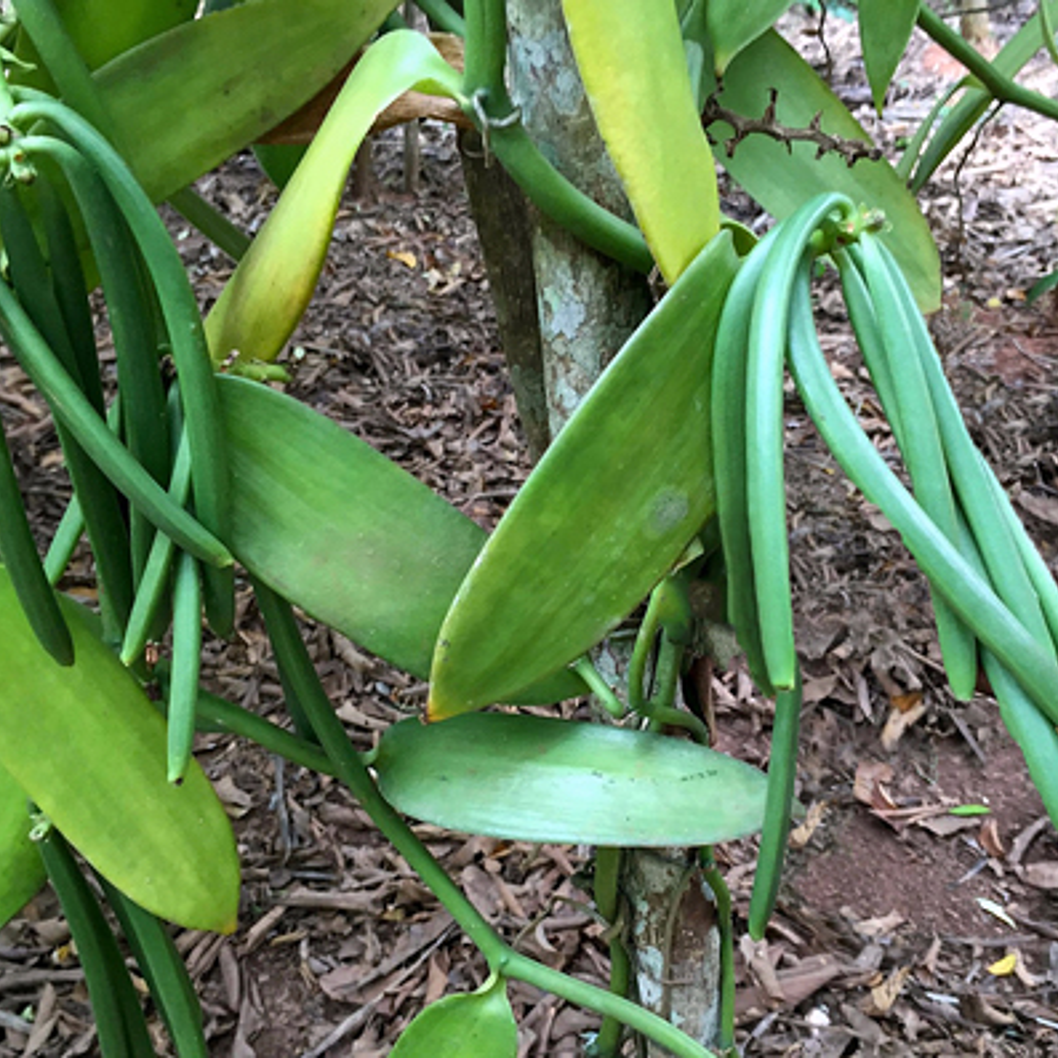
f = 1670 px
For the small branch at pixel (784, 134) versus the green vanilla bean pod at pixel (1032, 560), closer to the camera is the green vanilla bean pod.
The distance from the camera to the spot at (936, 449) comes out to 47.9 cm.
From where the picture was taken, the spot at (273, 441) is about 55.5 cm away.
